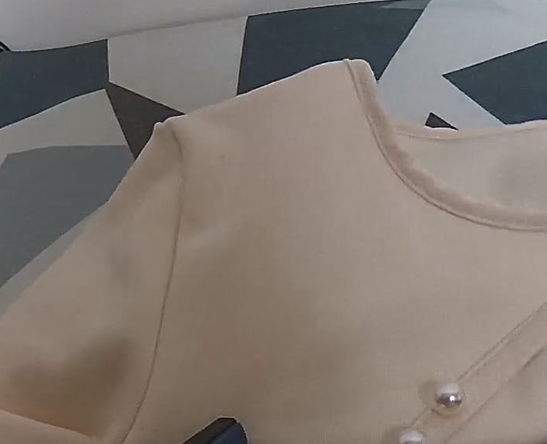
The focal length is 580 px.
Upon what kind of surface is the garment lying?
On a geometric-patterned surface
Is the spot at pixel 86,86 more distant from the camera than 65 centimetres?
Nope
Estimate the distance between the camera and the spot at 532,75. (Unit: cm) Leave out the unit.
25.6
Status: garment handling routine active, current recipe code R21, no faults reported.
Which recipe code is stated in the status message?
The stated recipe code is R21.
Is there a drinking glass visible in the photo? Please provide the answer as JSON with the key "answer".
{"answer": "no"}
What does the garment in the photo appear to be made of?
The garment appears to be made of a soft, smooth fabric.
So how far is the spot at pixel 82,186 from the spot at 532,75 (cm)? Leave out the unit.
21.8
